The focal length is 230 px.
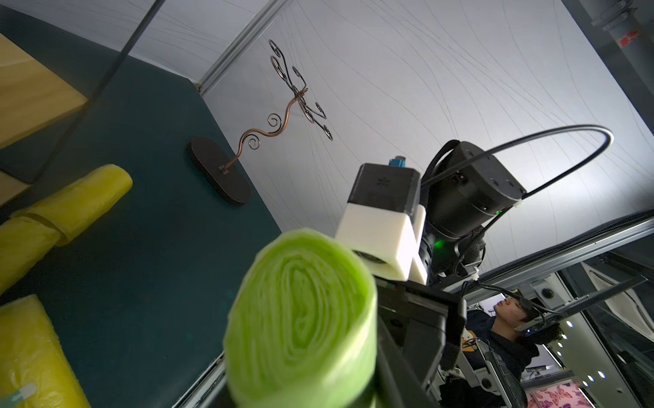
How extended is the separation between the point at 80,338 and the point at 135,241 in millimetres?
145

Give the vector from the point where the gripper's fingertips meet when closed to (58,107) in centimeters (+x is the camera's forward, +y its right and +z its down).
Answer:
(14.0, -27.4, -13.7)

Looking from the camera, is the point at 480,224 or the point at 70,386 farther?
the point at 70,386

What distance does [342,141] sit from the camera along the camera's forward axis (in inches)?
28.67

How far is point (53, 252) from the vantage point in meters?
0.305

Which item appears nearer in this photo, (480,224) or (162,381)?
(480,224)

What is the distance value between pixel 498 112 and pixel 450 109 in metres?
0.113

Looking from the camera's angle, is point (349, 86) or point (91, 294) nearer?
point (91, 294)

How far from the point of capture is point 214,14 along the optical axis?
684 mm

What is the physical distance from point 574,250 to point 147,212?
38.12 inches

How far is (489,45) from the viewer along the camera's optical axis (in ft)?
1.919

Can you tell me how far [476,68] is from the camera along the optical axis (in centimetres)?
59.8

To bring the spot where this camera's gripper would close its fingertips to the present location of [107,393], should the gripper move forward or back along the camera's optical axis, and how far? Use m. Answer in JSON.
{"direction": "forward", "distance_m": 0.185}

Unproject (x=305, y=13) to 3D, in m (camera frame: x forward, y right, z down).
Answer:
(0.736, -0.059, -0.552)

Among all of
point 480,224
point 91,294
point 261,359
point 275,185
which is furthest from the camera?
point 275,185

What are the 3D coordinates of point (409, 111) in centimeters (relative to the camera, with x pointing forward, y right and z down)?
(65.7, 24.6, -22.9)

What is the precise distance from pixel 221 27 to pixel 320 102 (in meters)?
0.387

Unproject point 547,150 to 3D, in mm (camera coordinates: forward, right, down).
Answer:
(567, 557, -108)

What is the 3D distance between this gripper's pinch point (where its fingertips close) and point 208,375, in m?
0.418

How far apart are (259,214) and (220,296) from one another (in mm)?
294

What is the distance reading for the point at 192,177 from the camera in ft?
1.891

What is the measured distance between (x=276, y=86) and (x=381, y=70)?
0.351 meters

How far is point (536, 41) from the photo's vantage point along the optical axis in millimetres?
555

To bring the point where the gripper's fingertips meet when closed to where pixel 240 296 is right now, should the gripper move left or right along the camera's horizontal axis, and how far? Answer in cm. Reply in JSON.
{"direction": "left", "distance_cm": 2.7}

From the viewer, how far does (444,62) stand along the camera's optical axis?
2.034ft

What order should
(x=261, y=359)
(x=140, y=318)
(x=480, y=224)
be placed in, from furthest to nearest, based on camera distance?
1. (x=140, y=318)
2. (x=480, y=224)
3. (x=261, y=359)

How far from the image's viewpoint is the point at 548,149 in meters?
0.566
